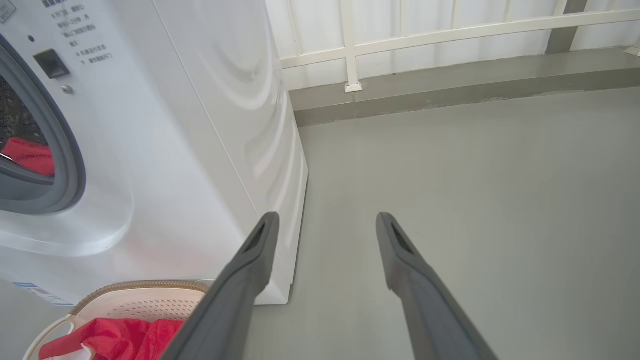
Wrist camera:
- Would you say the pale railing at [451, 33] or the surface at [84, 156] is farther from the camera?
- The pale railing at [451, 33].
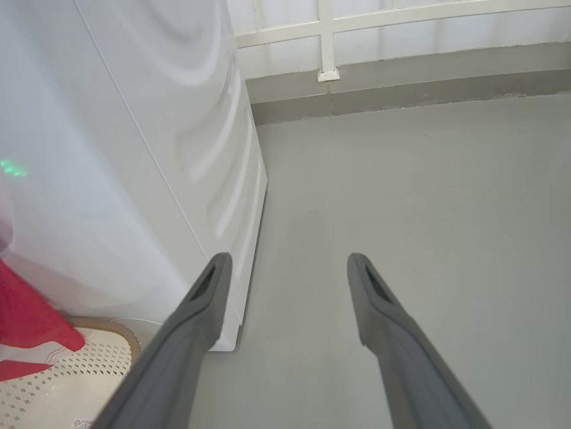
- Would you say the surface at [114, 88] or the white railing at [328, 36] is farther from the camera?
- The white railing at [328, 36].
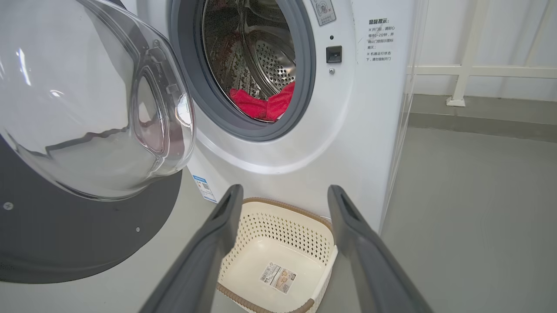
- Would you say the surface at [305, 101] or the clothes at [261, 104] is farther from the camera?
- The clothes at [261, 104].
